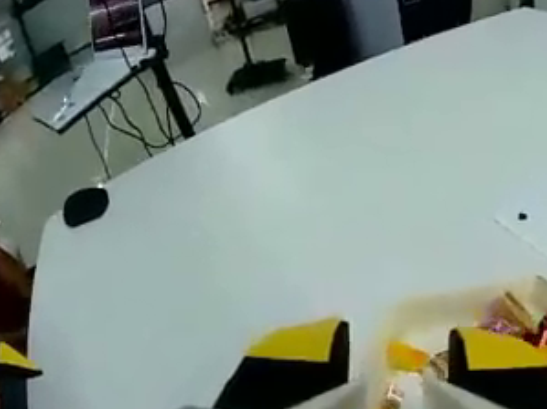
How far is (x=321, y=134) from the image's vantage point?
1.764ft

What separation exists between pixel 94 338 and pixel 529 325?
1.400 ft

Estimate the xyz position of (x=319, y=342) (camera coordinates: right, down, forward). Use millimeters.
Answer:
(10, 37, 98)

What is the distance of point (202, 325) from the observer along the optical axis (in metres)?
0.36

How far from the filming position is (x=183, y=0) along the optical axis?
385.3cm

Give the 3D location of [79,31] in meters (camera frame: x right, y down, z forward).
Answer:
(-3.200, -2.414, 5.025)

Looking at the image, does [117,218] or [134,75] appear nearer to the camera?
[117,218]

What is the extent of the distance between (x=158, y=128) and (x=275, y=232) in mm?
2612

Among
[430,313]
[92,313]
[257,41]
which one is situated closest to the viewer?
[430,313]

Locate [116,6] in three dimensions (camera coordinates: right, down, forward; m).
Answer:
(-0.384, -0.410, 0.735)

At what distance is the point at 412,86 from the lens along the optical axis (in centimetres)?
56.0

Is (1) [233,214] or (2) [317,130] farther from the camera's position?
(2) [317,130]

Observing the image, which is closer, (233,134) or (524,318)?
(524,318)

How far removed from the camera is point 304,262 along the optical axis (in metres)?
0.38

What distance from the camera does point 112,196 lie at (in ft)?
1.99

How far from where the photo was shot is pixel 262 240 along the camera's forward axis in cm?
41.7

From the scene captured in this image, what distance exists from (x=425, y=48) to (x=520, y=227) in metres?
0.49

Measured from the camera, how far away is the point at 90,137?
3244mm

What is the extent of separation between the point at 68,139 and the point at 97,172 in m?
1.16

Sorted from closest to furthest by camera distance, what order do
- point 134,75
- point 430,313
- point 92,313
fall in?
1. point 430,313
2. point 92,313
3. point 134,75

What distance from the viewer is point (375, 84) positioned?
60.5 cm

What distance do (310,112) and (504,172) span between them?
1.064 ft

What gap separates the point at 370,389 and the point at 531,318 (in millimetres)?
127
